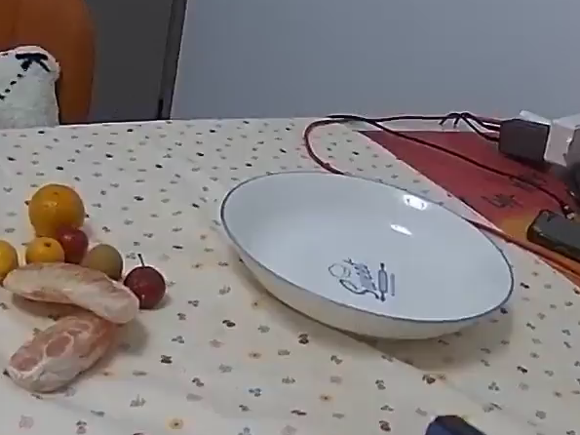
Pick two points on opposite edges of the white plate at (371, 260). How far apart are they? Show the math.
Real span ≈ 20.4 cm
Edge pixels: (220, 214), (507, 299)
Span in pixels = √((507 - 220)² + (299 - 214)²) = 299 px
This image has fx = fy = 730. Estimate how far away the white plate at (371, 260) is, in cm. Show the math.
Depth = focal length · real span / span in pixels = 730 · 20.4 / 299 = 49.8 cm
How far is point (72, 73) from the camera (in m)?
1.056
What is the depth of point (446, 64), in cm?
128.1
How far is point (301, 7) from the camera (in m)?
1.665
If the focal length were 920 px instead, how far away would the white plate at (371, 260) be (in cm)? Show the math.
Depth = focal length · real span / span in pixels = 920 · 20.4 / 299 = 62.8 cm
